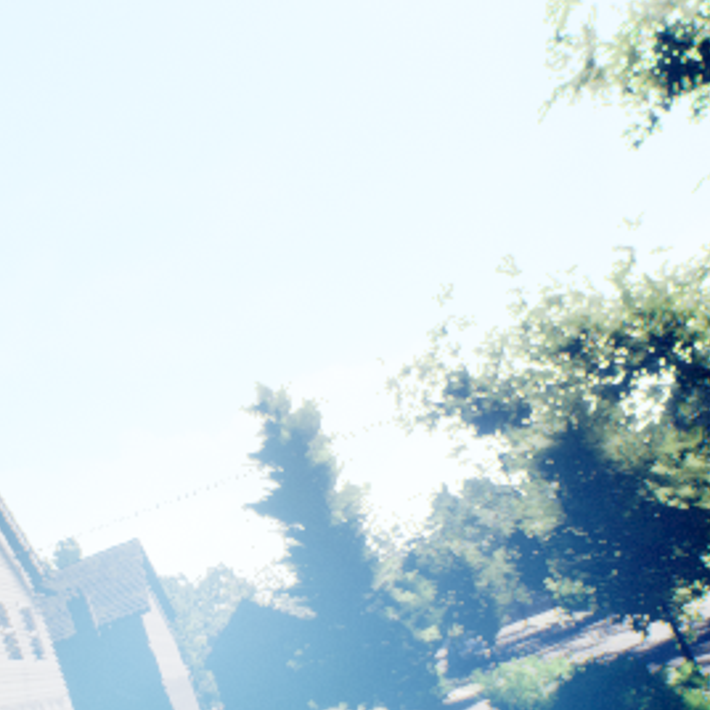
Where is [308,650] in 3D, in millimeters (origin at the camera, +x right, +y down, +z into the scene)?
(-1757, 12061, 33217)

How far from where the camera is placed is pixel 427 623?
107ft

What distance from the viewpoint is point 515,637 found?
58885 millimetres

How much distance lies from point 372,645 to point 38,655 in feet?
49.3

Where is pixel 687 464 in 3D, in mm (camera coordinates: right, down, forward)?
(4375, 1692, 12787)

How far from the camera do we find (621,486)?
1913cm

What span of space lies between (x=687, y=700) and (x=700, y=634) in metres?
21.1

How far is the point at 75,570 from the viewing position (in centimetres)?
4256

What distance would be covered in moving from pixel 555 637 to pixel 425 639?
736 inches

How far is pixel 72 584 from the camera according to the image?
41.4 metres

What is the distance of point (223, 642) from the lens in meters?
37.4

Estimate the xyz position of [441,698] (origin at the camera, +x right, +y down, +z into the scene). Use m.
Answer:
(3.54, 14.03, 33.84)

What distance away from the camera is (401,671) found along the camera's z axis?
1282 inches

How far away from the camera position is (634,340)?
41053 mm

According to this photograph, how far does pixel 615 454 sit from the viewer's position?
19.0 meters
